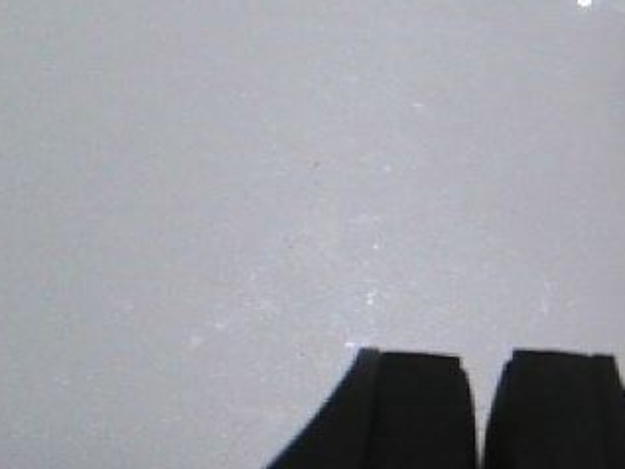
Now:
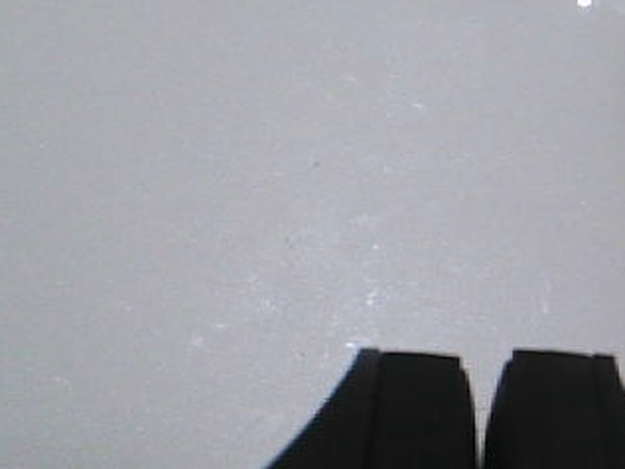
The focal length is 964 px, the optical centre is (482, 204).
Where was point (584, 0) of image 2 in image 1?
[584, 0]
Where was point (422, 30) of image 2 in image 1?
[422, 30]
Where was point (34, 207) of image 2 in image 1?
[34, 207]
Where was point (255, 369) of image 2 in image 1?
[254, 368]
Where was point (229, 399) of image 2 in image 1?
[228, 398]
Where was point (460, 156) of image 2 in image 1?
[459, 156]
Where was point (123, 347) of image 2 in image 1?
[122, 347]
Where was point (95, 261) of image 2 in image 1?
[95, 260]
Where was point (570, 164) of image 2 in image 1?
[570, 164]
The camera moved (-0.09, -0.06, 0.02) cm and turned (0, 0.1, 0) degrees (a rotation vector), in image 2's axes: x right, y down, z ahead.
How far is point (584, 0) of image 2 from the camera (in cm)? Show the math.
Match in image 1: (584, 0)
Lens distortion: small
With the camera's turn undone = (584, 0) rotated by (0, -0.1, 0) degrees = (582, 0)
Parallax in x = 582 - 584 = -2 px, too small to triangulate
Estimated depth: about 52.2 cm
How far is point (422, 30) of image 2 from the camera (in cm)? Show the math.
Match in image 1: (422, 30)
Lens distortion: small
With the camera's turn undone = (422, 30) rotated by (0, -0.1, 0) degrees = (420, 30)
Parallax in x = 420 - 422 = -2 px, too small to triangulate
Estimated depth: about 49.3 cm
